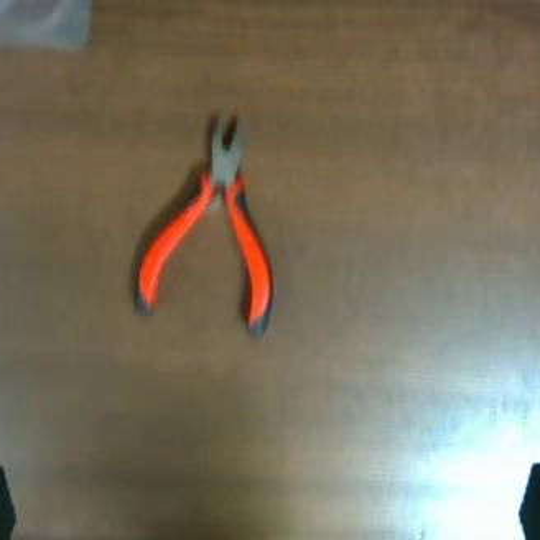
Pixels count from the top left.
Query: Tell me which way, left or right, the TCP should go for the pliers.
Result: left
Query: In the direction the gripper is pointing, how far off is the pliers? Answer in inches. Round it. Say it as you would aloud.
Result: eight inches
